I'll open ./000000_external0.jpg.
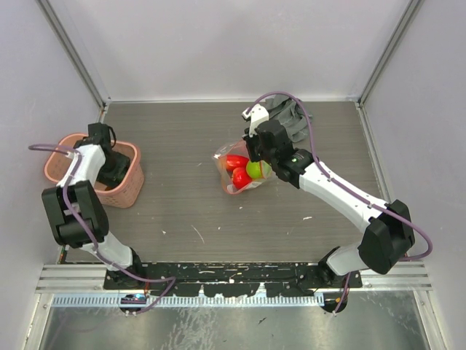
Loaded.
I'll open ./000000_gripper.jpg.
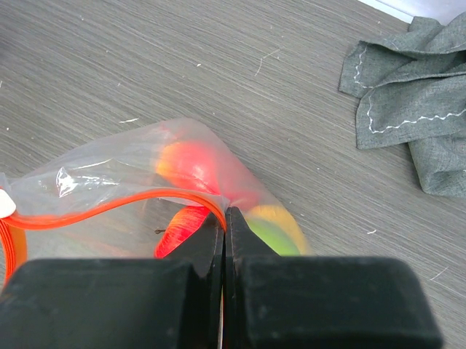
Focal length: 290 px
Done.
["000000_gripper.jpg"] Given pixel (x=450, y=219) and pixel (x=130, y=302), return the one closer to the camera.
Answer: Pixel (x=130, y=302).
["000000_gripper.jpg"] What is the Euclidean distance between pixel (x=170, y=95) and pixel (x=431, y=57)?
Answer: About 34.0 centimetres.
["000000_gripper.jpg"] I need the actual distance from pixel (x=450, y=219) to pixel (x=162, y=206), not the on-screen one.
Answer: About 36.1 centimetres.
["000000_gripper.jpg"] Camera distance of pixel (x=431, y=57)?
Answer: About 36.0 centimetres.
